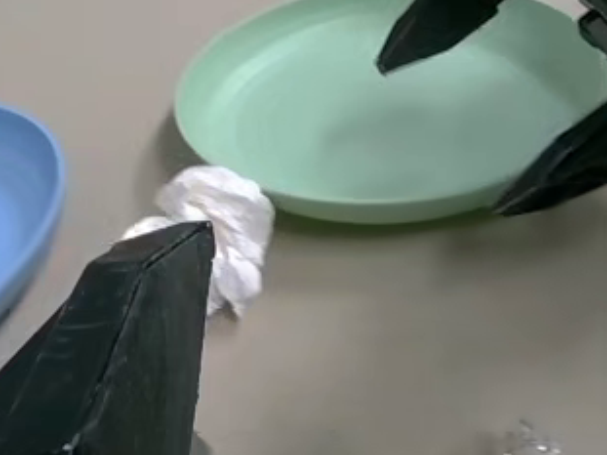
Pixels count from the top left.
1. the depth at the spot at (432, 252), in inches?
About 10.6 in.
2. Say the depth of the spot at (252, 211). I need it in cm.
About 26.4 cm.
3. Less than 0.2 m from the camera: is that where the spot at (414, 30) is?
Nope.
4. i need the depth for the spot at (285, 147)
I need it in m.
About 0.328 m.
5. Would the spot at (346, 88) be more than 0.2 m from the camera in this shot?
Yep.
